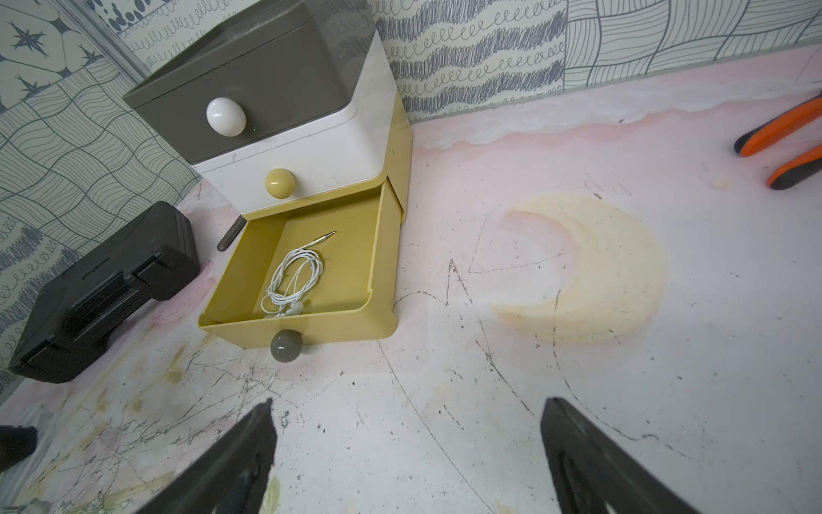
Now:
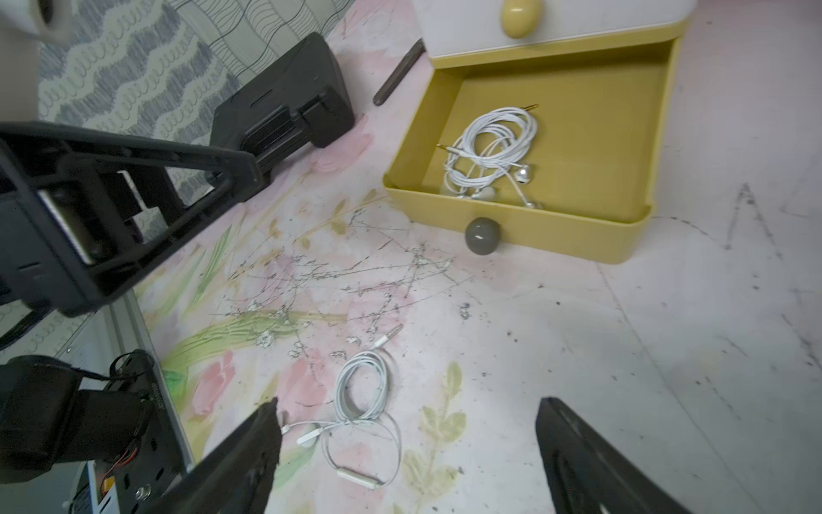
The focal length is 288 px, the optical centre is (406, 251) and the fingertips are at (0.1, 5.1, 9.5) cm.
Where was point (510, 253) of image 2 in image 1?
[320, 352]
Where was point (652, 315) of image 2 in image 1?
[411, 369]
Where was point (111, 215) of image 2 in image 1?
out of view
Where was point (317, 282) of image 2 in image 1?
[145, 446]
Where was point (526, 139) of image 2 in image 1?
[325, 258]
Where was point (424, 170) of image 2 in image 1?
[255, 298]
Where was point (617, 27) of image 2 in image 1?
[346, 182]
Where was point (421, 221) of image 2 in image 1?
[248, 346]
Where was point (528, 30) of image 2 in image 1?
[289, 192]
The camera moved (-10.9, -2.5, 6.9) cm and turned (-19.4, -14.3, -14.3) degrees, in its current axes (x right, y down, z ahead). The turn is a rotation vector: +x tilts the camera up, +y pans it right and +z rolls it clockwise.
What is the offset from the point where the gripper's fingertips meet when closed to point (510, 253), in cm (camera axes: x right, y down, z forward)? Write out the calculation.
In image 1: (320, 352)
Lens distortion: small
Without the rotation = (320, 352) rotated by (19.4, 14.3, 14.3) degrees = (388, 236)
Parallax in x = 388 − 510 = -122 px
Pixels from centre = 388 − 406 = -18 px
Depth = (focal length × move right − pixels from centre × move ahead) / parallax = (288 × (-10.9) − (-18) × 6.9) / (-122) = (-3139.2 − (-124.2)) / (-122) = -3015 / (-122) = 24.7 cm
Right of the camera = (x − centre x) × depth / focal length = (510 − 406) × 24.7 / 288 = 8.9 cm
Down from the camera = (y − centre y) × depth / focal length = (253 − 251) × 24.7 / 288 = 0.2 cm
Offset = (right, down, depth) − fingertips = (8.9, 0.2, 24.7) − (0.1, 5.1, 9.5) = (8.8, -4.9, 15.2) cm
If I closed now, would that point be between the fingertips? no
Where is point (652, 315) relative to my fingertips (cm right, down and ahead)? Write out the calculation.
In image 1: (411, 369)
Lens distortion: small
Without the rotation = (411, 369) rotated by (19.4, 14.3, 14.3) degrees = (465, 274)
Parallax in x = 465 − 652 = -187 px
Pixels from centre = 465 − 406 = 59 px
Depth = (focal length × move right − pixels from centre × move ahead) / parallax = (288 × (-10.9) − 59 × 6.9) / (-187) = (-3139.2 − 407.1) / (-187) = -3546.3 / (-187) = 19.0 cm
Right of the camera ≈ 16.3 cm
Down from the camera ≈ 4.0 cm
Offset = (right, down, depth) − fingertips = (16.3, 4.0, 19.0) − (0.1, 5.1, 9.5) = (16.2, -1.1, 9.5) cm
If I closed now, would that point be between the fingertips? no
